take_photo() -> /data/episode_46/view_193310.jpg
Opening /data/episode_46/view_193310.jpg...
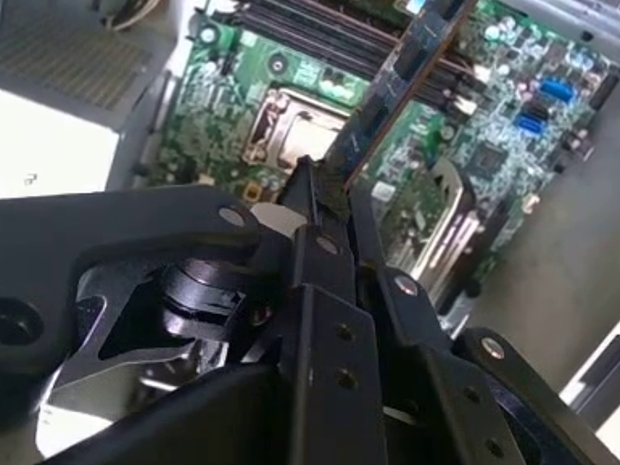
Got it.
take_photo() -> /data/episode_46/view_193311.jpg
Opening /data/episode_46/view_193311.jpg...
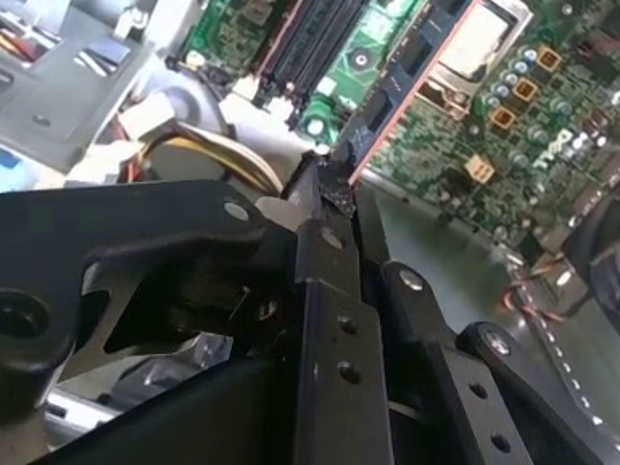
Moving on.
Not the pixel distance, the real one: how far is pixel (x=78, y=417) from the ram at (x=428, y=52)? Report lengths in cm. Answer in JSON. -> {"answer_cm": 18.7}
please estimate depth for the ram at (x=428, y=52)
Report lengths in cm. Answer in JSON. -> {"answer_cm": 15.5}
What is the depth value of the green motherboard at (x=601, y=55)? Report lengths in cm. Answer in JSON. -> {"answer_cm": 33.1}
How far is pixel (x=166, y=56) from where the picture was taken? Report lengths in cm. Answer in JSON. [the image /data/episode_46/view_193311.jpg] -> {"answer_cm": 32.3}
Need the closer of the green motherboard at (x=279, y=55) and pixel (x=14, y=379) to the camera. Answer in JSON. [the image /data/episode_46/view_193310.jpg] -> {"answer": "pixel (x=14, y=379)"}
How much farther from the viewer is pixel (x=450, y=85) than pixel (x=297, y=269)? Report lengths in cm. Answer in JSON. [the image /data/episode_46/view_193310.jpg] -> {"answer_cm": 26.8}
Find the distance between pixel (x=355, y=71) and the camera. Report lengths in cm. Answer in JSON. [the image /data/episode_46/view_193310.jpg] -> {"answer_cm": 37.4}
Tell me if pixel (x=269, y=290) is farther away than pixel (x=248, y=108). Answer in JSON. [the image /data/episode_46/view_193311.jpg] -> {"answer": false}
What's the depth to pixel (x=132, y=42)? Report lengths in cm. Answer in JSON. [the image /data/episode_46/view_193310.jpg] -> {"answer_cm": 34.3}
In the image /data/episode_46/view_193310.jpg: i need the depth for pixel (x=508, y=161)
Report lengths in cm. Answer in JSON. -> {"answer_cm": 41.3}
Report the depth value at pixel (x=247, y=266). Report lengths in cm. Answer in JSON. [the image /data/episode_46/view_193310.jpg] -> {"answer_cm": 11.1}
